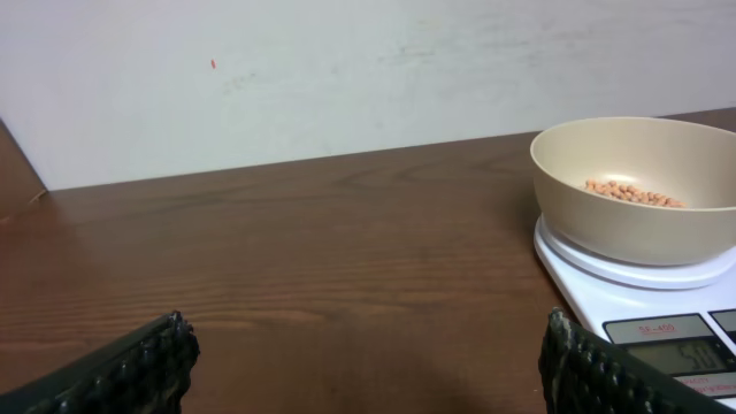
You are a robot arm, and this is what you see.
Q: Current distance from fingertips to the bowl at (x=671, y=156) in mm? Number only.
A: 369
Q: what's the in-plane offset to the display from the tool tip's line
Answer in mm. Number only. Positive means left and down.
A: (-197, 114)
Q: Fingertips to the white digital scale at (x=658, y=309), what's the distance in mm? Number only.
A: 261
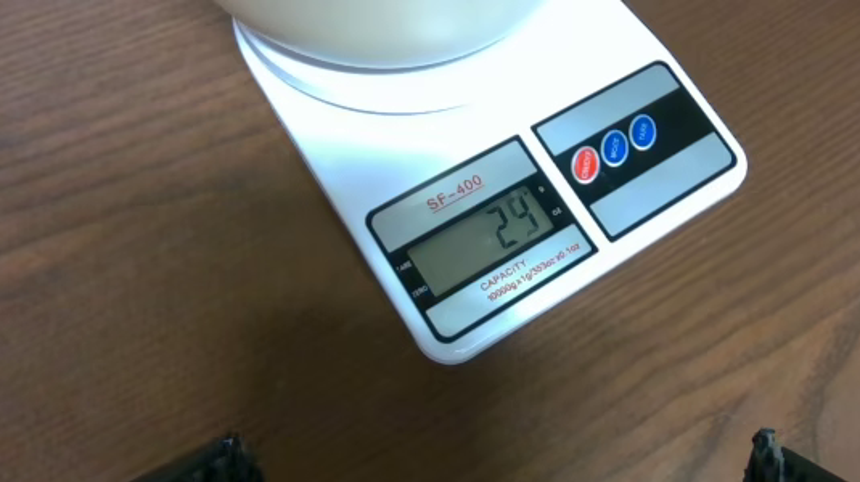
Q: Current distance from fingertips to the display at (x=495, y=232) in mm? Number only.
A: 109
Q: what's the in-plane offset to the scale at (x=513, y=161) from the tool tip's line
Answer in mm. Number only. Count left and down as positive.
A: (-4, -29)
